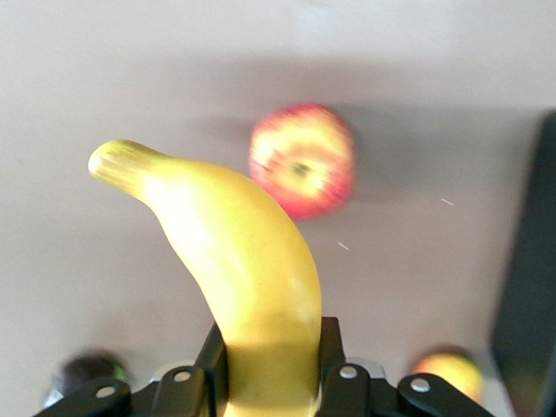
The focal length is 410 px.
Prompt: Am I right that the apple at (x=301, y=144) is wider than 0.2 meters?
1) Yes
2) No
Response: 2) No

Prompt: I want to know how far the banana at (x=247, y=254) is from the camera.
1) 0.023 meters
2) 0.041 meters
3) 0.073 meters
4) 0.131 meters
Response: 4) 0.131 meters

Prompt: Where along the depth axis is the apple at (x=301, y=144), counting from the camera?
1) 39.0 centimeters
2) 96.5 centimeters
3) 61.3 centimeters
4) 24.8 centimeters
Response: 4) 24.8 centimeters

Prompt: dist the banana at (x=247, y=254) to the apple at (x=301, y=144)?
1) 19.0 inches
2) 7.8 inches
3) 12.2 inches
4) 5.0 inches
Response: 4) 5.0 inches

